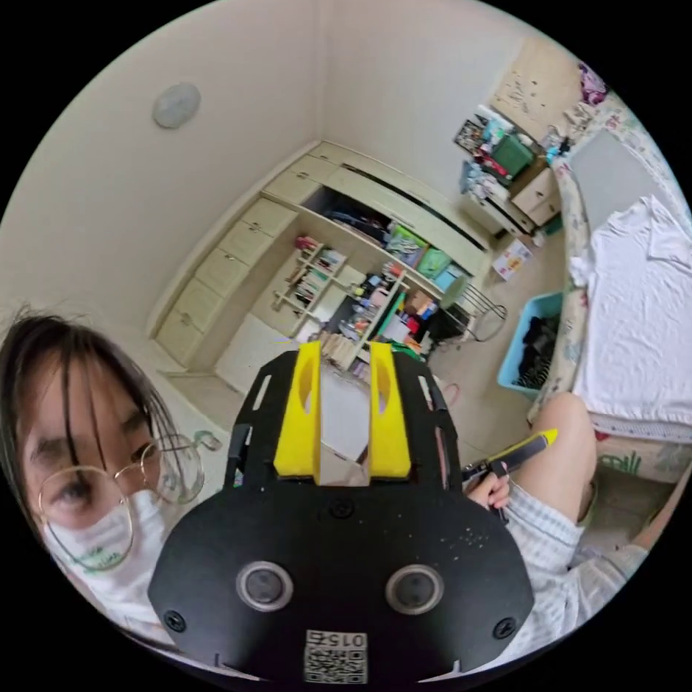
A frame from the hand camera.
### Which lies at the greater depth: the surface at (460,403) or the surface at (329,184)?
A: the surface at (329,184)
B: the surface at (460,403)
A

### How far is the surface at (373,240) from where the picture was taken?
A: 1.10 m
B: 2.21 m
B

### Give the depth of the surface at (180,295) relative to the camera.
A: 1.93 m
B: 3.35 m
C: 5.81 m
A

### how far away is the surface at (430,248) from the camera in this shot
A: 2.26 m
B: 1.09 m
A

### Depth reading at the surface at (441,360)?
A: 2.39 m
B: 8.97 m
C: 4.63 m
A

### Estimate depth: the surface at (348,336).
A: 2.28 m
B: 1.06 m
A

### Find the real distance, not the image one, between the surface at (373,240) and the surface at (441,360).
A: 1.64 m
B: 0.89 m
A

